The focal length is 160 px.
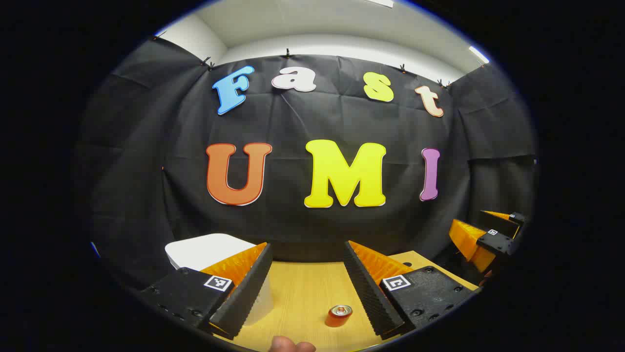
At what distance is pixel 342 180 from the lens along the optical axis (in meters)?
0.592

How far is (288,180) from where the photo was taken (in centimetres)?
59.0

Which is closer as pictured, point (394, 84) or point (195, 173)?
point (195, 173)

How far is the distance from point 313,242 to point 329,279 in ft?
0.642

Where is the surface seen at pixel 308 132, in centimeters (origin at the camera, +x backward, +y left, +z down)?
(-60.6, 1.7, -22.4)

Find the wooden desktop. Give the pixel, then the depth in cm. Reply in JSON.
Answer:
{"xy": [302, 288], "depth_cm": 44.8}

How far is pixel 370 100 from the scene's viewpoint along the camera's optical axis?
0.629 m

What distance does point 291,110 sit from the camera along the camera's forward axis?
2.019ft

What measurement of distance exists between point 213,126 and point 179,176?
1.034 feet

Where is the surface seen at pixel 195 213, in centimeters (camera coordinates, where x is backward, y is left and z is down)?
(-55.7, 53.9, 17.0)

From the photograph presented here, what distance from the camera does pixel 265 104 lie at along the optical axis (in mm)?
617

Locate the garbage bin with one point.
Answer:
(207,252)

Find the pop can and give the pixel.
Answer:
[339,315]

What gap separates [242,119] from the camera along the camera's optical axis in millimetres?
604

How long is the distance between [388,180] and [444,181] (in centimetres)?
36.4

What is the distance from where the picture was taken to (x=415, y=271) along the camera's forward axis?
0.061 metres

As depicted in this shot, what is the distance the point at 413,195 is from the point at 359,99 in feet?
1.847

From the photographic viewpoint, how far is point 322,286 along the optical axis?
18.28 inches
